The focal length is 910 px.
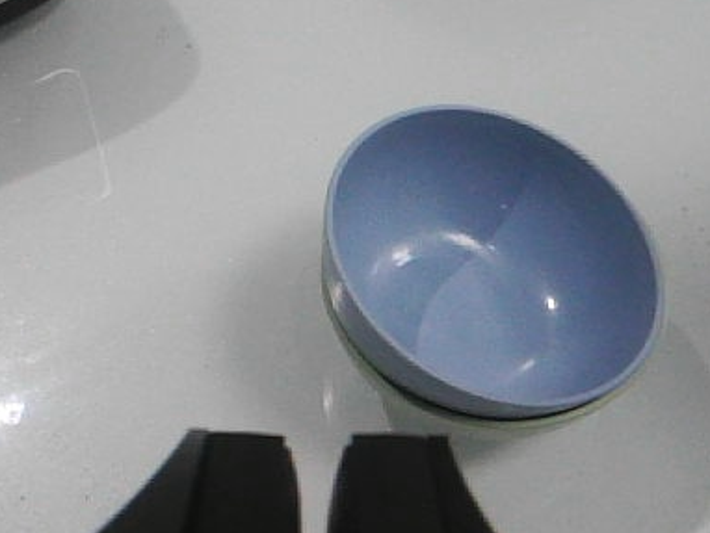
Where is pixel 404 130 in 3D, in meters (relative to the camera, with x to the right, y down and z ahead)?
(0.020, -0.055, 0.371)

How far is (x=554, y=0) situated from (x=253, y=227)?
0.227 metres

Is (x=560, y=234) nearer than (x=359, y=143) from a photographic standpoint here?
No

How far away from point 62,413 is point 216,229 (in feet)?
0.369

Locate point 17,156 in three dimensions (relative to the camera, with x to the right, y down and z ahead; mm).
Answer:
(-171, -56, 459)

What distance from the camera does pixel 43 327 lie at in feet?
1.327

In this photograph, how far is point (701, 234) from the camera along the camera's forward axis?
439mm

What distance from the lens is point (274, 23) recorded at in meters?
0.515

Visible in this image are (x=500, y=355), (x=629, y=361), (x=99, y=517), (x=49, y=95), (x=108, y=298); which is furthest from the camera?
(x=49, y=95)

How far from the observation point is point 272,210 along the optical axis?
0.442 m

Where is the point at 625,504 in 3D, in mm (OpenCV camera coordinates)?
(107, 95, 367)

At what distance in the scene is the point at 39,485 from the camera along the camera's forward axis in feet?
1.197

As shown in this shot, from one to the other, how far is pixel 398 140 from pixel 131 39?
0.686 ft

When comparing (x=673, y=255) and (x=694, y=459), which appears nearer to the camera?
(x=694, y=459)

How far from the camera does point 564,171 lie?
15.40 inches

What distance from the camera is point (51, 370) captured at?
0.393 m

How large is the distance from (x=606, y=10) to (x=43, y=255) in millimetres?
333

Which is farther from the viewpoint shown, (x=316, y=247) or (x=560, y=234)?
(x=316, y=247)

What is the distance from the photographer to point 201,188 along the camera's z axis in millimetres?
449

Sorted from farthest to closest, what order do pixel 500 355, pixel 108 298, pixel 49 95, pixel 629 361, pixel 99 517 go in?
1. pixel 49 95
2. pixel 108 298
3. pixel 500 355
4. pixel 99 517
5. pixel 629 361

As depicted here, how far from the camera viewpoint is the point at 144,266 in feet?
1.388

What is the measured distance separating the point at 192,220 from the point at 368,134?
12.2 cm

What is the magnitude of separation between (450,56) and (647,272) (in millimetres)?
192
